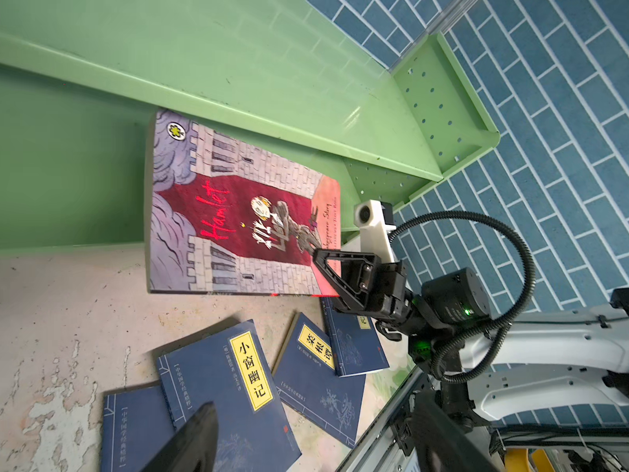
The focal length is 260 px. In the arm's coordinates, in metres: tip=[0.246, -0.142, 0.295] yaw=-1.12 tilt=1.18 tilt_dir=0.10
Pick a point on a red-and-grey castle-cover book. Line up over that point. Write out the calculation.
Red-and-grey castle-cover book: pixel (244, 212)
Going straight down, the gripper lands at: (137, 437)
Gap right in the picture ≈ -0.002 m
Gap up in the picture ≈ 0.152 m
Picture right, in the arm's axes = (cos(yaw), sin(yaw)) = (cos(-1.12), sin(-1.12)) = (0.436, -0.900)
Picture up, in the arm's axes = (-sin(yaw), cos(yaw)) = (0.900, 0.436)
Move = gap right × picture right + gap up × picture up = -0.002 × (0.436, -0.900) + 0.152 × (0.900, 0.436) = (0.136, 0.068) m
New position = tip + move = (0.246, -0.142) + (0.136, 0.068) = (0.382, -0.074) m
Distance to move = √(0.136² + 0.068²) = 0.152 m
Lined up before the move (within 0.02 m)? 0.152 ≥ 0.02, so no
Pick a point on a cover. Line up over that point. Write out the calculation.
Cover: pixel (357, 348)
Going straight down, the gripper lands at: (137, 437)
Gap right in the picture ≈ 0.330 m
Gap up in the picture ≈ 0.139 m
Picture right, in the arm's axes = (cos(yaw), sin(yaw)) = (cos(-1.12), sin(-1.12)) = (0.436, -0.900)
Picture up, in the arm's axes = (-sin(yaw), cos(yaw)) = (0.900, 0.436)
Move = gap right × picture right + gap up × picture up = 0.330 × (0.436, -0.900) + 0.139 × (0.900, 0.436) = (0.269, -0.236) m
New position = tip + move = (0.246, -0.142) + (0.269, -0.236) = (0.515, -0.378) m
Distance to move = √(0.269² + (-0.236)²) = 0.358 m
Lined up before the move (within 0.02 m)? 0.358 ≥ 0.02, so no
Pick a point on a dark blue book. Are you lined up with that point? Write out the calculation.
Dark blue book: pixel (323, 395)
Going straight down, the gripper lands at: (137, 437)
Gap right in the picture ≈ 0.255 m
Gap up in the picture ≈ 0.058 m
Picture right, in the arm's axes = (cos(yaw), sin(yaw)) = (cos(-1.12), sin(-1.12)) = (0.436, -0.900)
Picture up, in the arm's axes = (-sin(yaw), cos(yaw)) = (0.900, 0.436)
Move = gap right × picture right + gap up × picture up = 0.255 × (0.436, -0.900) + 0.058 × (0.900, 0.436) = (0.163, -0.204) m
New position = tip + move = (0.246, -0.142) + (0.163, -0.204) = (0.409, -0.346) m
Distance to move = √(0.163² + (-0.204)²) = 0.261 m
Lined up (within 0.02 m)? 0.261 ≥ 0.02, so no
